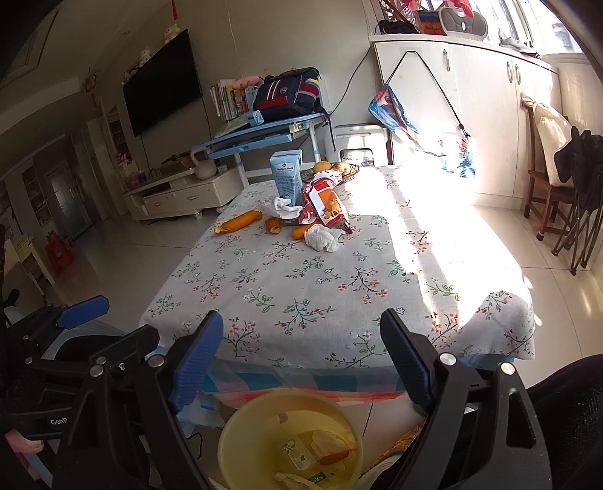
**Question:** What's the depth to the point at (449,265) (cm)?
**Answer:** 22.9 cm.

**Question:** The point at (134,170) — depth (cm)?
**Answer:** 220.1 cm.

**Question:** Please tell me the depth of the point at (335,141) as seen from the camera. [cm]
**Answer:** 119.6 cm.

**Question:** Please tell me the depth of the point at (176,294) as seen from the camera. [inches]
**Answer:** 11.6 in.

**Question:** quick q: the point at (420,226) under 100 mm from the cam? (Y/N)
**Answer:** N.

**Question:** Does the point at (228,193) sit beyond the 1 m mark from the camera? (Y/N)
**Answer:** Y.

